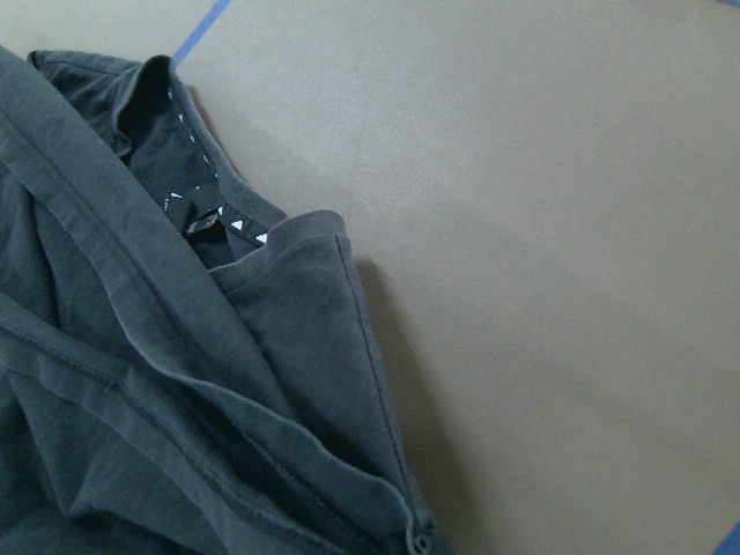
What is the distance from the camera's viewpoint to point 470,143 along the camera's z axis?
267 mm

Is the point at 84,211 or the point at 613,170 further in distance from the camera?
the point at 84,211

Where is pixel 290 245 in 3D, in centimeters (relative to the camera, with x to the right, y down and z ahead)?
(-3.8, -1.4, 25.4)

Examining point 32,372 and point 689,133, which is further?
point 32,372

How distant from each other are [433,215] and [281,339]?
3.72 inches

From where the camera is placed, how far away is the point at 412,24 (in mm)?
301

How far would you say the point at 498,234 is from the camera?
24.8 cm

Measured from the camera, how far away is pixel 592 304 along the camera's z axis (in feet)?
0.736

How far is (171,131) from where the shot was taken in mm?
341

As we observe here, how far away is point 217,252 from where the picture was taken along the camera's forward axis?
30.0 cm

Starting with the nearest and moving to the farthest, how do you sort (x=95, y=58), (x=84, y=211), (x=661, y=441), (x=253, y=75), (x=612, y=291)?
(x=661, y=441) → (x=612, y=291) → (x=84, y=211) → (x=253, y=75) → (x=95, y=58)

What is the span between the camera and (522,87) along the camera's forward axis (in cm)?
26.5

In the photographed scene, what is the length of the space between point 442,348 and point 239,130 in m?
0.185

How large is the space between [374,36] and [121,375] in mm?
229

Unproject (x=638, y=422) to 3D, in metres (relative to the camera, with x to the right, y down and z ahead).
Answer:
(0.103, 0.057, 0.206)

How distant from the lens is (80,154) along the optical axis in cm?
31.6

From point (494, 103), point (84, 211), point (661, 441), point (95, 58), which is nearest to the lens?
point (661, 441)

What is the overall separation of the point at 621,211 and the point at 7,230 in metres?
0.343

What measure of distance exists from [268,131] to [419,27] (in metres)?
0.104

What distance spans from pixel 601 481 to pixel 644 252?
0.308 feet

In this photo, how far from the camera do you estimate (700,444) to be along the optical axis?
197mm

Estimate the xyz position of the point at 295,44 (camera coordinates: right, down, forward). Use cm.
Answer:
(-4.7, -14.3, 33.0)

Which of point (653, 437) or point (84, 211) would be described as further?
point (84, 211)
